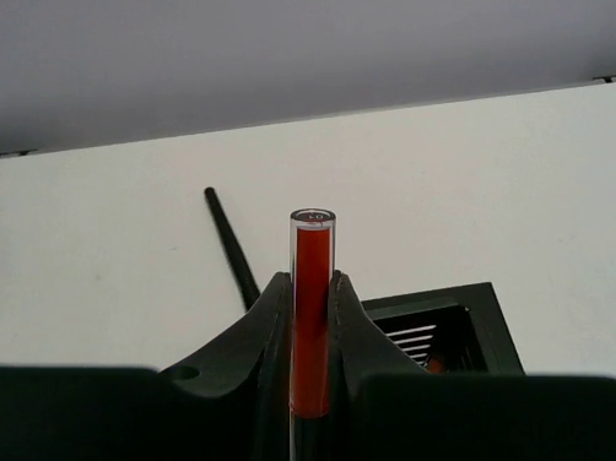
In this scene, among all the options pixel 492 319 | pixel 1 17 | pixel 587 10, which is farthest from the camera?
pixel 587 10

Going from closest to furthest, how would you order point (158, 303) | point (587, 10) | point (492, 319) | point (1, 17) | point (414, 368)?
1. point (414, 368)
2. point (492, 319)
3. point (158, 303)
4. point (1, 17)
5. point (587, 10)

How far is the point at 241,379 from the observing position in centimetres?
7.1

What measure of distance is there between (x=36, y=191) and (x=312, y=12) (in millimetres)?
309

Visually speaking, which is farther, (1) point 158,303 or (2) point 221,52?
(2) point 221,52

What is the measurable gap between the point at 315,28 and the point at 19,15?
0.850 feet

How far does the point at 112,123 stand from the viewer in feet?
1.72

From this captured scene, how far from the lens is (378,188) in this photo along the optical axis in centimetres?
42.7

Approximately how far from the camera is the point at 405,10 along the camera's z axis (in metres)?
0.45

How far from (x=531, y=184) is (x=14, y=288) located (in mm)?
448

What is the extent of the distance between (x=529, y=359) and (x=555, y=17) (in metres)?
0.35

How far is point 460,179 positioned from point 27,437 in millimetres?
426

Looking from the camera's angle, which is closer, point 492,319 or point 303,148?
point 492,319

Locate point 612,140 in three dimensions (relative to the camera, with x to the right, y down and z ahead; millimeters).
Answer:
(286, -85, 433)

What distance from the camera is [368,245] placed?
39.3 cm

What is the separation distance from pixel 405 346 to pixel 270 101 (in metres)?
0.35

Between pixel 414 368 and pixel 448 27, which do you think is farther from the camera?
pixel 448 27

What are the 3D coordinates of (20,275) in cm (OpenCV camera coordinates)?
(-24.0, 3.7, 41.1)

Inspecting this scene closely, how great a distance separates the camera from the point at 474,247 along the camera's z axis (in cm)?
38.3

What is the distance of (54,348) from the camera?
36.9cm

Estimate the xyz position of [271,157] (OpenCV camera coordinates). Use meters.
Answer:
(-0.034, -0.069, 0.461)

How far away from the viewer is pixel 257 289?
0.37 metres

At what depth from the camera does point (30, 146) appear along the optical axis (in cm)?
53.8
